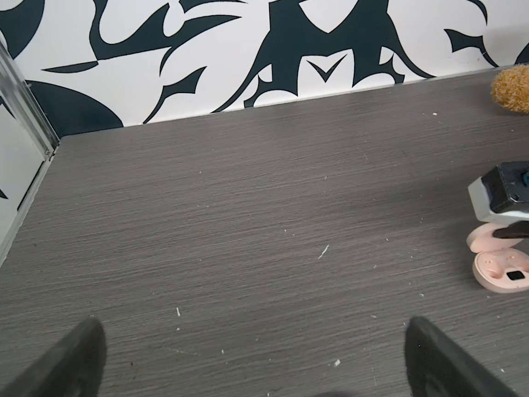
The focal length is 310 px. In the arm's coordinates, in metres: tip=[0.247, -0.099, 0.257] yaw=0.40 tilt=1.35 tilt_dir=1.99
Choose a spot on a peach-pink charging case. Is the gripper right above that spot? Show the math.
Peach-pink charging case: pixel (506, 269)
Where the gripper would land: below the image
Offset right in the image ≈ 0.254 m
Offset up in the image ≈ 0.140 m
Image right, in the arm's axes = (cos(yaw), sin(yaw)) = (cos(0.40), sin(0.40)) = (0.921, 0.389)
Image up, in the arm's axes = (-sin(yaw), cos(yaw)) = (-0.389, 0.921)
Move = offset right × image right + offset up × image up = 0.254 × (0.921, 0.389) + 0.140 × (-0.389, 0.921) = (0.179, 0.228) m
Target = tip + move = (0.247, -0.099) + (0.179, 0.228) = (0.426, 0.129) m
Distance to move = √(0.179² + 0.228²) = 0.290 m
Lined up (within 0.02 m)? 0.290 ≥ 0.02, so no
